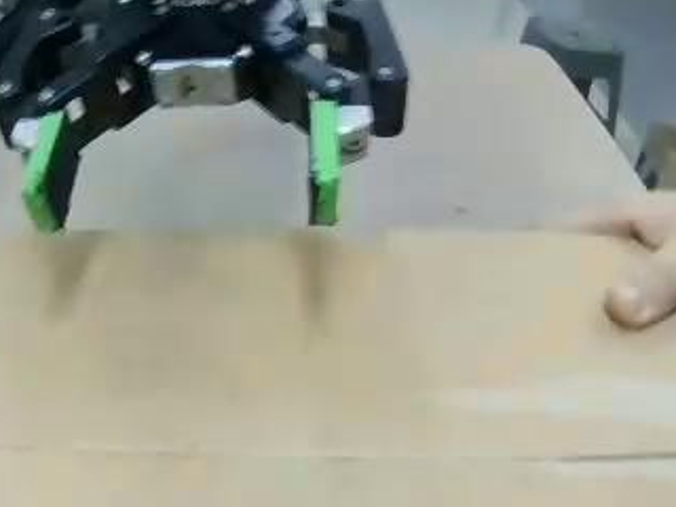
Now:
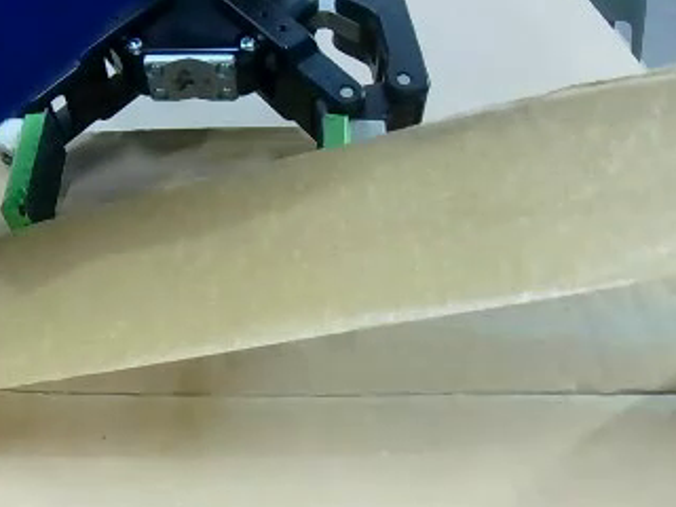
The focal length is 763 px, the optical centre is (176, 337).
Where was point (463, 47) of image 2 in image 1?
[448, 124]
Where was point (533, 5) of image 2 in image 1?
[514, 79]
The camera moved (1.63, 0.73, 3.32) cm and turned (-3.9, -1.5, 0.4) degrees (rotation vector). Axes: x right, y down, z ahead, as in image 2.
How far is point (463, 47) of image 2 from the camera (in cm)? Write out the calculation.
Match in image 1: (448, 124)
Lens distortion: too large to triangulate
Depth by eye ≈ 51.7 cm
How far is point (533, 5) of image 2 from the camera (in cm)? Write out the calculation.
Match in image 1: (514, 79)
Lens distortion: too large to triangulate
Depth by eye ≈ 57.1 cm
